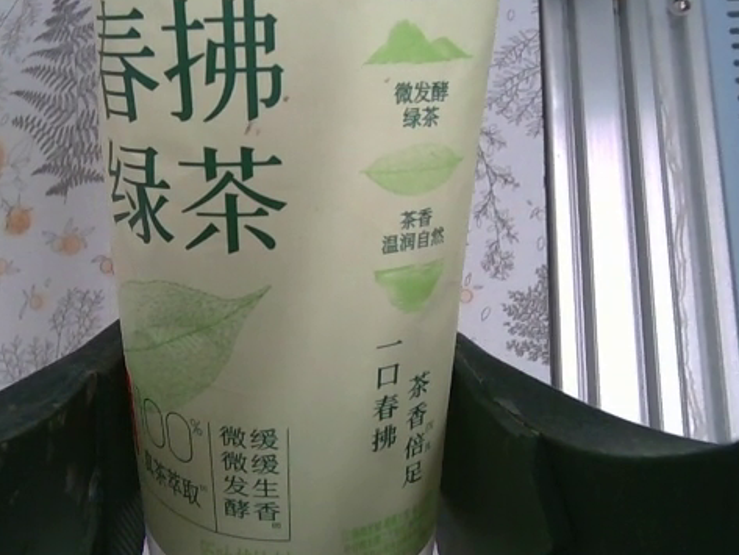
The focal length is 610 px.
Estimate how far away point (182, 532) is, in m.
0.10
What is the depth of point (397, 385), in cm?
8.9
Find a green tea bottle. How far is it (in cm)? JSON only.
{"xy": [288, 222], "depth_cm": 7.6}
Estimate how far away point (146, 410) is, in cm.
9.6
